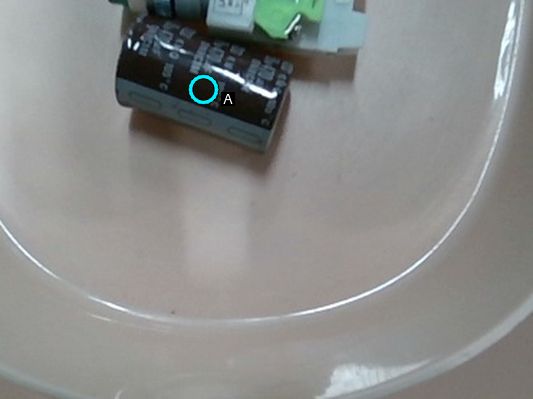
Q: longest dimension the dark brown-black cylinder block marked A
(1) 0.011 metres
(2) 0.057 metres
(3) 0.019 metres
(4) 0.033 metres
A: (2)
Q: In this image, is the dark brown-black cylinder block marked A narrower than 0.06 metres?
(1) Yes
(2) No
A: (1)
